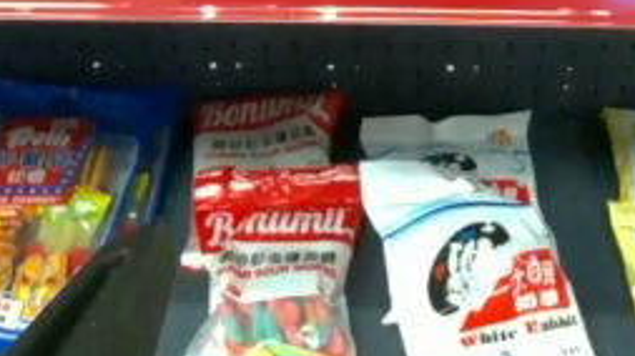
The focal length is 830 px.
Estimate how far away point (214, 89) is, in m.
0.681
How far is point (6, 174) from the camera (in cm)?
61.5
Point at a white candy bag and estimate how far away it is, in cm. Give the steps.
Location: (483, 302)
Endpoints: (393, 309), (559, 268)
Size in the image = √((559 - 393)² + (309 - 268)²) = 171 px
True size ≈ 11.6 cm
Depth = focal length × true size / size in the image = 830 × 11.6 / 171 = 56.3 cm
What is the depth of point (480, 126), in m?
0.668
